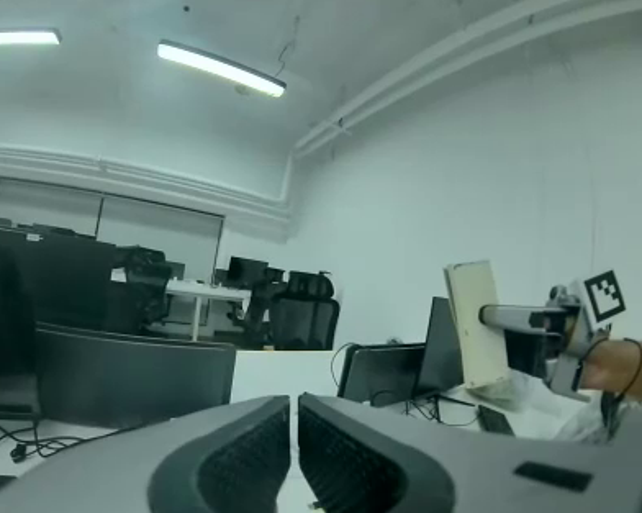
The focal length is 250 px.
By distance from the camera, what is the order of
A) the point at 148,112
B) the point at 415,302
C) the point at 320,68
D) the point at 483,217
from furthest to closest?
the point at 148,112
the point at 320,68
the point at 415,302
the point at 483,217

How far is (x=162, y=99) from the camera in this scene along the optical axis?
2.635m

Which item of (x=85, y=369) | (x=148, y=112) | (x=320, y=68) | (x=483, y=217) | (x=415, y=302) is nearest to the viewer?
(x=85, y=369)

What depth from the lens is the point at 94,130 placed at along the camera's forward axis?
221.3 cm

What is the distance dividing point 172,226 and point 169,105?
1.712 metres

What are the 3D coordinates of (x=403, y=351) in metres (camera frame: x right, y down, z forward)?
(0.315, 0.352, 0.876)

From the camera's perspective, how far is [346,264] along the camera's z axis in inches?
103.08

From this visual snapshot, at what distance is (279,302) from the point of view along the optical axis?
150.2cm

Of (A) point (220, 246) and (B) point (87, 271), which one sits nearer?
(B) point (87, 271)

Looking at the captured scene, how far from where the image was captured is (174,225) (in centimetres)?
319.0

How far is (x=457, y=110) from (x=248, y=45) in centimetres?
205.3

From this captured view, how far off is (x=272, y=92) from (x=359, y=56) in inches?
35.81

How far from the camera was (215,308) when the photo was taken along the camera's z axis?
3446mm

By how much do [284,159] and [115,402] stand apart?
3.615 m

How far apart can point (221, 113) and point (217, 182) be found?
114.6 centimetres

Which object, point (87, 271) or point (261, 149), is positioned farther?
point (261, 149)

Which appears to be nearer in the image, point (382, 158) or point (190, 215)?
point (382, 158)

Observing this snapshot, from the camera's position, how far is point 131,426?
423mm

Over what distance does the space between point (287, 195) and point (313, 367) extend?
8.403 feet

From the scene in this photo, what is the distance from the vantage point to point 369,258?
7.722 feet

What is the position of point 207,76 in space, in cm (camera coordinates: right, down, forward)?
(-128.8, -218.4, 240.2)

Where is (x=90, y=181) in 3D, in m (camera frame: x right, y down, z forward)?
(-2.925, -1.038, 2.339)

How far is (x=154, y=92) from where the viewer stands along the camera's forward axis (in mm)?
2565
